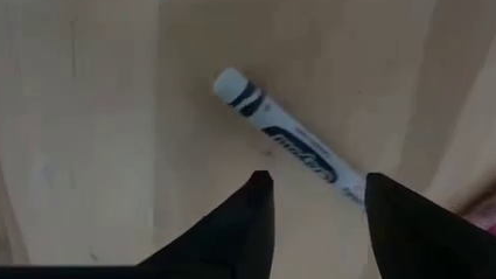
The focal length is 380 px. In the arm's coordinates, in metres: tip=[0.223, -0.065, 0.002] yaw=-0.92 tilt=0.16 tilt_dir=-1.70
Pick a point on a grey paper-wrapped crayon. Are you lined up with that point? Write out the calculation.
Grey paper-wrapped crayon: pixel (290, 137)
Where the gripper would land: (316, 159)
Gap right in the image ≈ -0.008 m
Gap up in the image ≈ 0.009 m
Image right, in the arm's axes = (cos(yaw), sin(yaw)) = (cos(-0.92), sin(-0.92)) = (0.606, -0.796)
Image up, in the arm's axes = (-sin(yaw), cos(yaw)) = (0.796, 0.606)
Move = gap right × image right + gap up × image up = -0.008 × (0.606, -0.796) + 0.009 × (0.796, 0.606) = (0.002, 0.012) m
Target = tip + move = (0.223, -0.065) + (0.002, 0.012) = (0.225, -0.053) m
Distance to move = √(0.002² + 0.012²) = 0.012 m
Lined up (within 0.02 m)? 0.012 < 0.02, so yes
